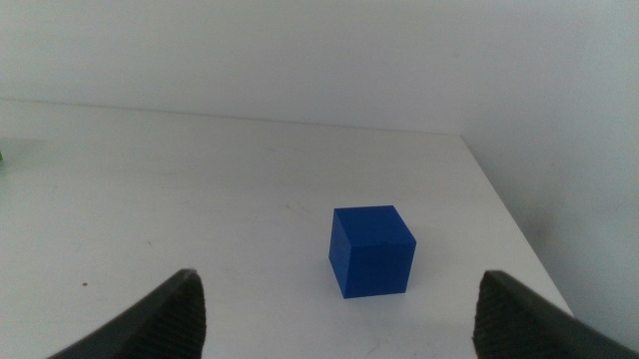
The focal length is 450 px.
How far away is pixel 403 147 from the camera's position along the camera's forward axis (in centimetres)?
61.0

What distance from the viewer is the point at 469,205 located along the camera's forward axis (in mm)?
491

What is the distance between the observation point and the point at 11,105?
1.925 feet

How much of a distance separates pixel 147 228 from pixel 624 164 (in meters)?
0.502

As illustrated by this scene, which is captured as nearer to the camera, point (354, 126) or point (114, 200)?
point (114, 200)

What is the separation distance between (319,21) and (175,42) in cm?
19.2

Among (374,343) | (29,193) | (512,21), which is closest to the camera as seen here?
(374,343)

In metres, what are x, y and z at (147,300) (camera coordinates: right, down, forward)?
(-0.036, 0.026, 0.095)

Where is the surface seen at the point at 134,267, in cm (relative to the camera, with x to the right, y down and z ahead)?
(-14.4, 6.9, 35.2)

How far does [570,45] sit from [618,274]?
298 mm

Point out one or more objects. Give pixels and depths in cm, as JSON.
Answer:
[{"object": "blue cube", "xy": [371, 250], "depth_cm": 32.6}]

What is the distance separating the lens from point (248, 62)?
0.608m

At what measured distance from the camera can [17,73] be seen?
2.020 feet

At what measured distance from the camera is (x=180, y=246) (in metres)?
0.381

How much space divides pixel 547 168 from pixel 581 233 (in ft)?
0.426

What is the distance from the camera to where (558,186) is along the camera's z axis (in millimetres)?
631

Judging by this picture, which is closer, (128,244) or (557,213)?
(128,244)

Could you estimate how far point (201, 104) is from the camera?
63.6 cm
